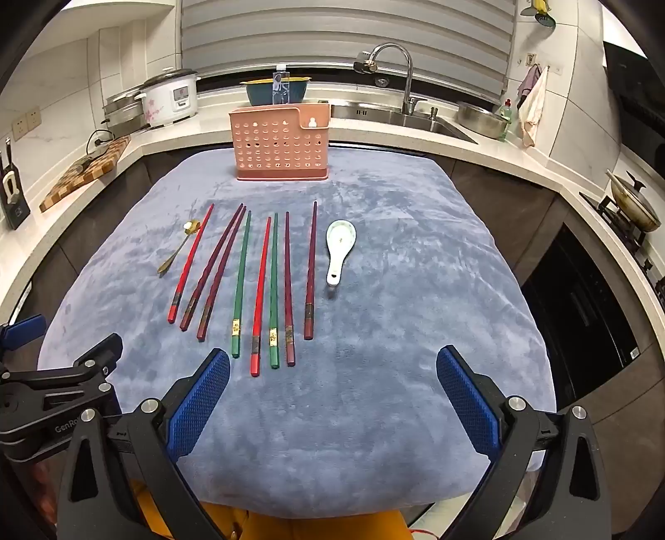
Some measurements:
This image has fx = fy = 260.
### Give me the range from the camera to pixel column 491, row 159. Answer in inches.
24.8 in

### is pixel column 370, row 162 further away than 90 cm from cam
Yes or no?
no

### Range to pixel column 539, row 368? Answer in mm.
212 mm

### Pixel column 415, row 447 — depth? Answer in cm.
17.0 cm

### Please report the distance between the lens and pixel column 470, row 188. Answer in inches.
28.6 in

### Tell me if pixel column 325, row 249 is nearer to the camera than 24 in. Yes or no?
yes

